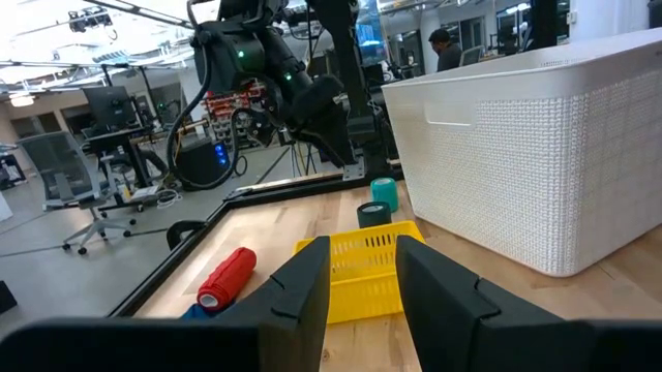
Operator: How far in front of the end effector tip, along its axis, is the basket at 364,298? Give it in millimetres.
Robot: 182
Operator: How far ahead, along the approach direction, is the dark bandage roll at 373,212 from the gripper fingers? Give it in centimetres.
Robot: 34
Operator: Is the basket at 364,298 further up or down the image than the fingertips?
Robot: down
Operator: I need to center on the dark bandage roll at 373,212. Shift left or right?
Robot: right
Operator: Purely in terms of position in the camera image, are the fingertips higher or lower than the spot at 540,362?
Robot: higher
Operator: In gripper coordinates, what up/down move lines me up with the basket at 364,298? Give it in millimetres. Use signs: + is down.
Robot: 162
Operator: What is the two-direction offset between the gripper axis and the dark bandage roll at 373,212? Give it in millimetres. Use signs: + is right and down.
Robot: [46, 139]
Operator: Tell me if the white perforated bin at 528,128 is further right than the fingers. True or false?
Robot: true
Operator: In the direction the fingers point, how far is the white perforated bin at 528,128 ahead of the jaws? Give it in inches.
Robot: 8
